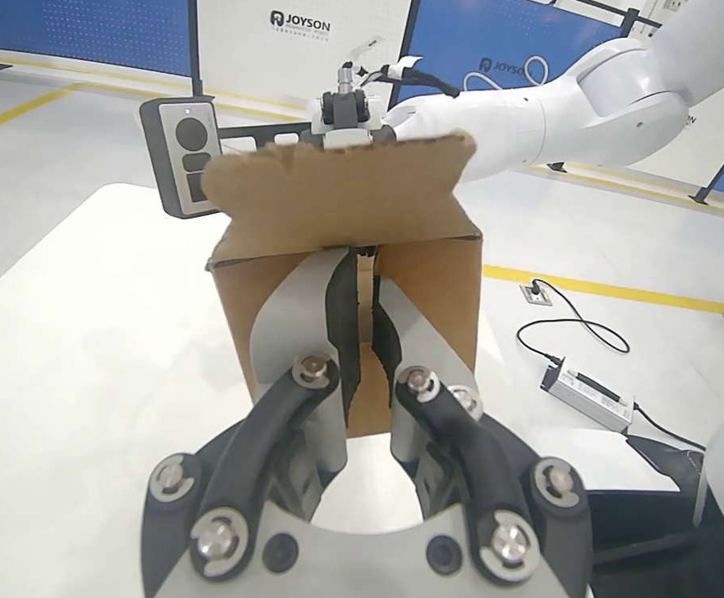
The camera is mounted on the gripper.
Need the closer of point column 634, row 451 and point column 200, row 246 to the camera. Point column 200, row 246.
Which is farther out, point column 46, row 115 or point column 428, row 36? Point column 428, row 36.
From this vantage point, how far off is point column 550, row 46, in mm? 2485 millimeters.
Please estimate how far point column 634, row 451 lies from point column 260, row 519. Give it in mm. 906 millimeters.
